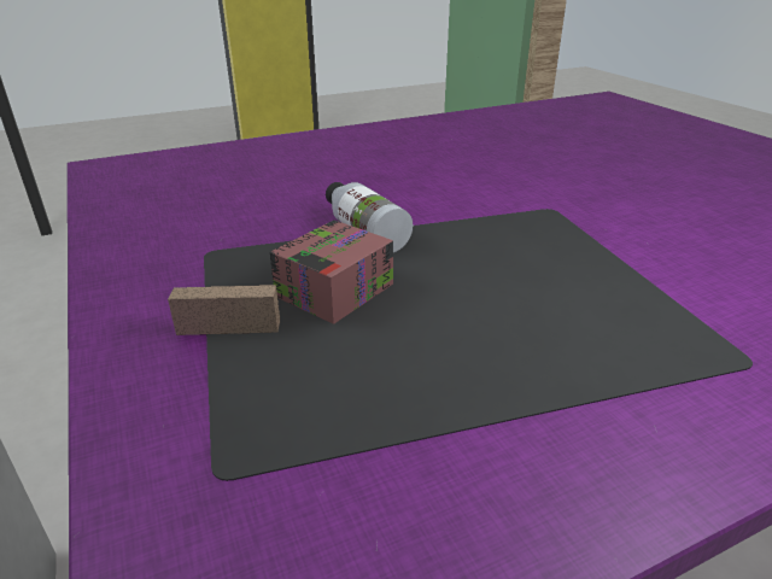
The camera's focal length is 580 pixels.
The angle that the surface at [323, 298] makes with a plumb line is 0 deg.
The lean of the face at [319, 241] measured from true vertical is 90 deg.
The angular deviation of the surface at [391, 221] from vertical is 0 deg.
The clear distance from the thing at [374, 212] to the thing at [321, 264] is 3.2 cm.
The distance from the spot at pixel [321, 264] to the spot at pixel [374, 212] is 13.6 cm.
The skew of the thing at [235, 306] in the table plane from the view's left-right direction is 3 deg.
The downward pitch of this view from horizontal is 31 deg.
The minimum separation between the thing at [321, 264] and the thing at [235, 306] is 2.7 cm.
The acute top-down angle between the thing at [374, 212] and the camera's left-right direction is 57 deg.
